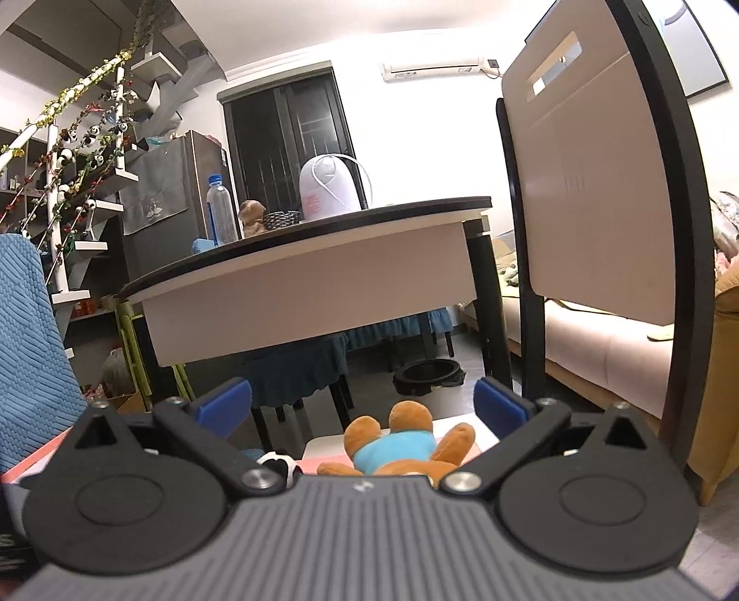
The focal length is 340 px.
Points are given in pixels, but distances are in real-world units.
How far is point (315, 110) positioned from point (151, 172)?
131.5 cm

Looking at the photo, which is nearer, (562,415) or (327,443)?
(562,415)

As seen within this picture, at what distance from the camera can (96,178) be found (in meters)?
1.263

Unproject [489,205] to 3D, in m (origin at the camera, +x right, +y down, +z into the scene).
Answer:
(0.254, -0.183, 0.631)

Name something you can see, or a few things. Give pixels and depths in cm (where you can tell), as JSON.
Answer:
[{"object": "panda", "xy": [276, 462]}, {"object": "dark-topped table", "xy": [323, 277], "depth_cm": 59.0}]

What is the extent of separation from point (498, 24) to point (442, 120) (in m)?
1.140

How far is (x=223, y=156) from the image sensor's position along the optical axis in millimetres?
2168

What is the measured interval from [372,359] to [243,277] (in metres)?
1.703

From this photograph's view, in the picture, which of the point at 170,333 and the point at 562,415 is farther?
the point at 170,333

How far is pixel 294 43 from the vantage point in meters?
2.048

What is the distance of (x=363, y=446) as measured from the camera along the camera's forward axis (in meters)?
0.323

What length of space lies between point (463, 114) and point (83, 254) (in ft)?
8.490

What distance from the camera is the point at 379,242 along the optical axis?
1.920 ft

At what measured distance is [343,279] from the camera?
59.3 centimetres

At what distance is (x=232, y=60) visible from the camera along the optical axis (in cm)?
203.4

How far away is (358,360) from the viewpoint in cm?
221.1

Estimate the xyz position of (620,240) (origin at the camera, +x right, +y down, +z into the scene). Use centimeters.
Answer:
(24.2, -5.4, 25.0)
